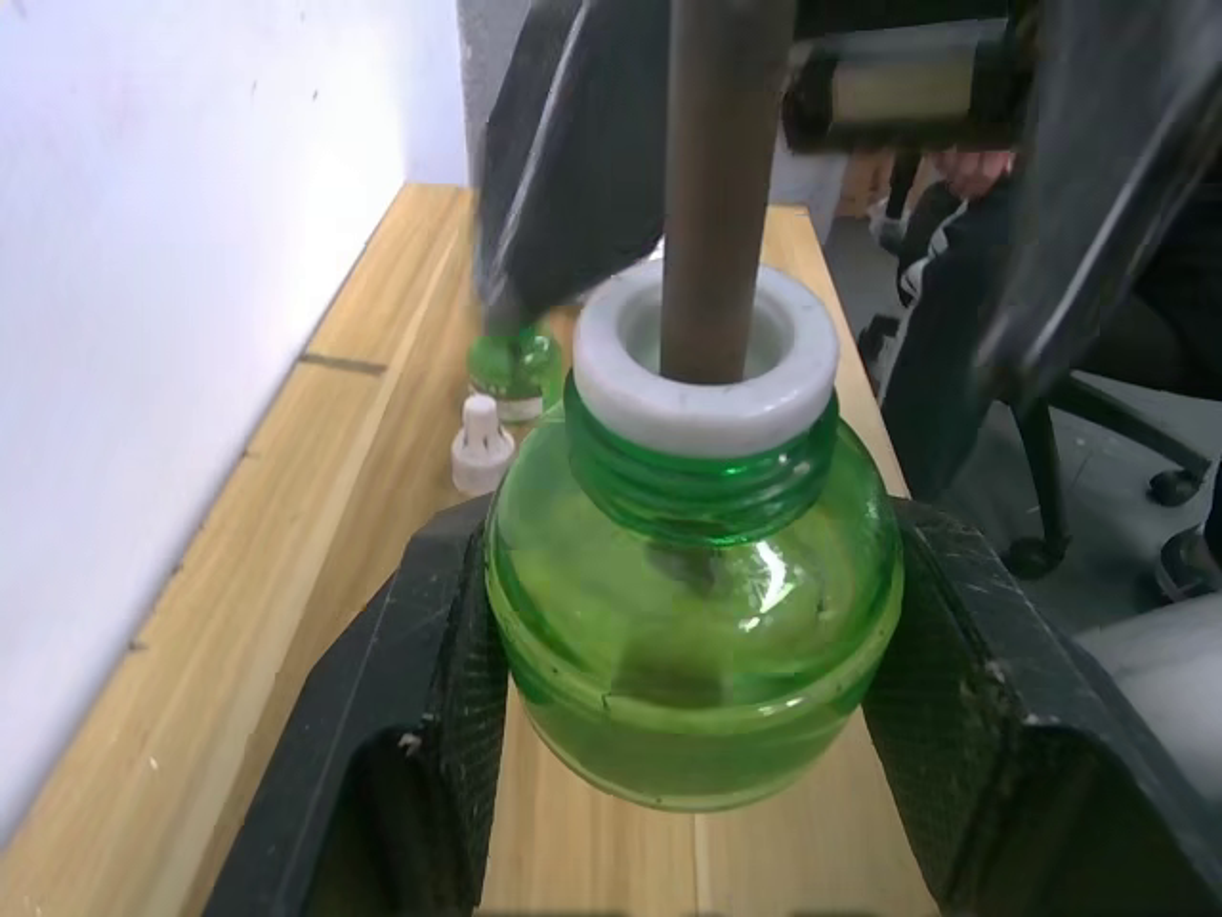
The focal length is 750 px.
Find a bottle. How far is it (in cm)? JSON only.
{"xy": [694, 539], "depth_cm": 6.2}
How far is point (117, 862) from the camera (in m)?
0.211
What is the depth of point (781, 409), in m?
0.057
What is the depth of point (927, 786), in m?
0.070
